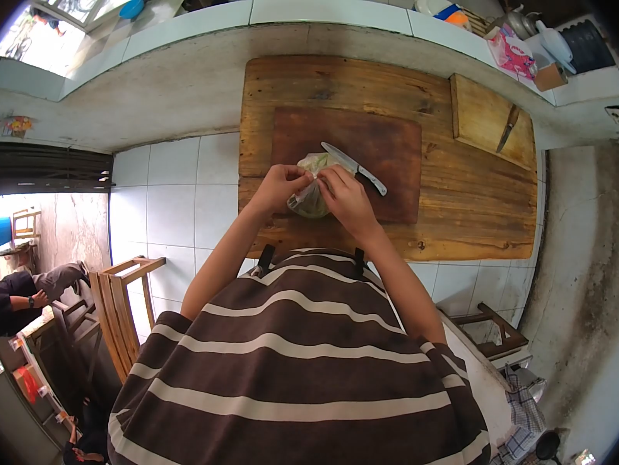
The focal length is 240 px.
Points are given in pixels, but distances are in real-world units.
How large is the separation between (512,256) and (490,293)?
1272 mm

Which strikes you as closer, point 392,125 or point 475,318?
point 392,125

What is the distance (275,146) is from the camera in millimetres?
587

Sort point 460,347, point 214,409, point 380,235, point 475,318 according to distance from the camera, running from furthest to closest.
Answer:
point 475,318 → point 460,347 → point 380,235 → point 214,409

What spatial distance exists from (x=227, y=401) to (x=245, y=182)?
53.5cm

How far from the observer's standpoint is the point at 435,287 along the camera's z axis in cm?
151.7

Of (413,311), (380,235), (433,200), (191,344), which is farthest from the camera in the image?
(433,200)

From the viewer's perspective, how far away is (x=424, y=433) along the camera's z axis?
0.14 m

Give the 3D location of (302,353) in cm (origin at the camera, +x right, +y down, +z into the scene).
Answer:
(-0.8, 12.9, 23.3)

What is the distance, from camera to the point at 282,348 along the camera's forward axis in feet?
0.76

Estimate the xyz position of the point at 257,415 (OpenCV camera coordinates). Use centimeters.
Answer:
(-4.4, 15.4, 15.5)

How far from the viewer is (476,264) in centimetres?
148.1

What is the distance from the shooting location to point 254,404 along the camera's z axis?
0.538ft

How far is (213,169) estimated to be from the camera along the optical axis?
1372 millimetres

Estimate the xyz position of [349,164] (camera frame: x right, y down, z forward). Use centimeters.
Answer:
(10.1, -17.2, 58.4)

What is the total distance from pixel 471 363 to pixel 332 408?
4.050ft

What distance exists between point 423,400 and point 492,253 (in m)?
0.74

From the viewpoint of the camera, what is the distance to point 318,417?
0.526 ft

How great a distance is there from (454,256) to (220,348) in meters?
0.72

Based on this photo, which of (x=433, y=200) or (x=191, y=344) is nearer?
(x=191, y=344)

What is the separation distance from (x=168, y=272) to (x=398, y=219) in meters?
1.54

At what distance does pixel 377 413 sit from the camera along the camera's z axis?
0.545ft

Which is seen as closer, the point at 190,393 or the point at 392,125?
the point at 190,393
